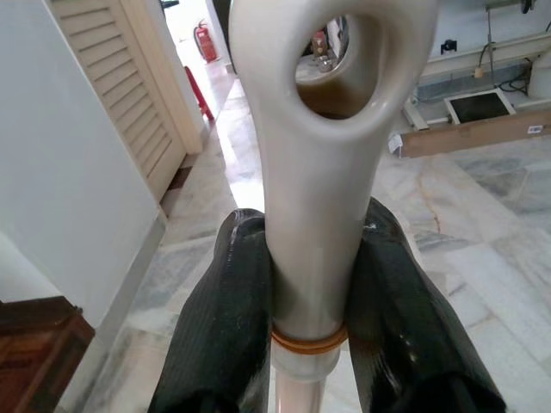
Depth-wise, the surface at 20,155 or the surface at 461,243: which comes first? The surface at 20,155.
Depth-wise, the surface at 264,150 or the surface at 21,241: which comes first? The surface at 264,150.
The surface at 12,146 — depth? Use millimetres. 869mm.
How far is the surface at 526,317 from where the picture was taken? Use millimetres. 856mm.
